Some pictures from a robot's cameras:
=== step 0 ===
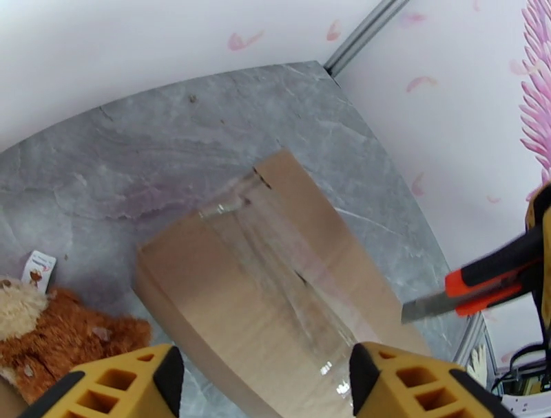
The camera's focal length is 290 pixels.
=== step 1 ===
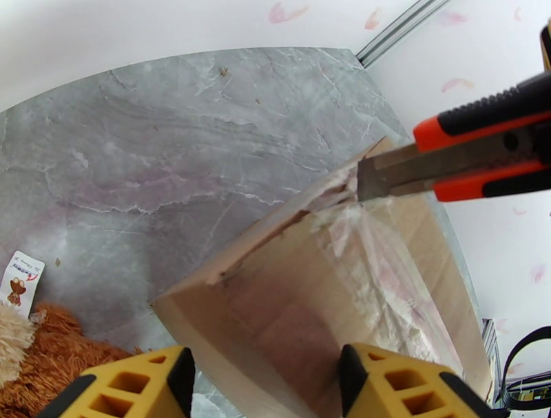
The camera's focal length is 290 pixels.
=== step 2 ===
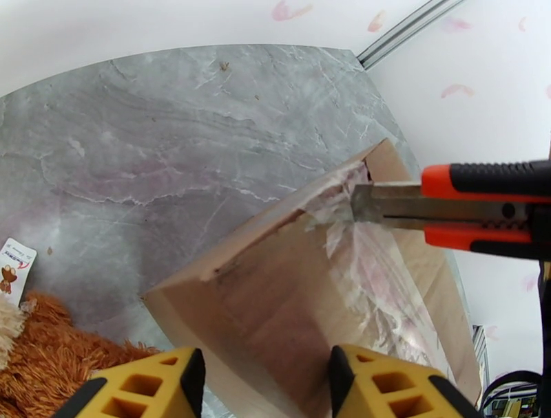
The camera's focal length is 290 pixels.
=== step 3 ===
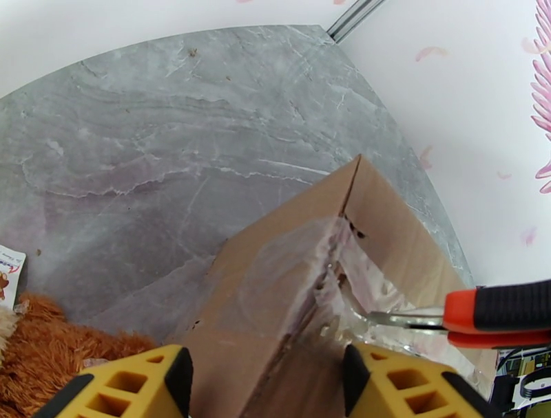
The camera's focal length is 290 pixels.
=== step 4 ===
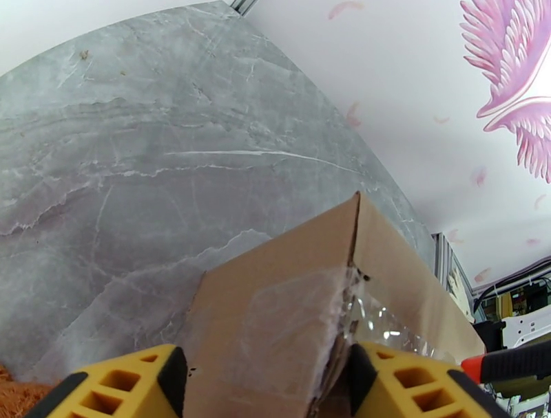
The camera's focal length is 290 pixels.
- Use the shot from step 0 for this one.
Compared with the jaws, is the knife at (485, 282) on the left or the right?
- Right.
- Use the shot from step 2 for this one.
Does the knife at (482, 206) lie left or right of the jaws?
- Right.
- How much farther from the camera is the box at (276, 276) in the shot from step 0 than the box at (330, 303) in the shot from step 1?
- 2.8 inches.
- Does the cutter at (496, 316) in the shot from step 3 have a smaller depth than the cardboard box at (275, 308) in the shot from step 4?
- Yes.
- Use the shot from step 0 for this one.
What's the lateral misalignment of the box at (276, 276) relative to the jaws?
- Right: 0.1 inches.
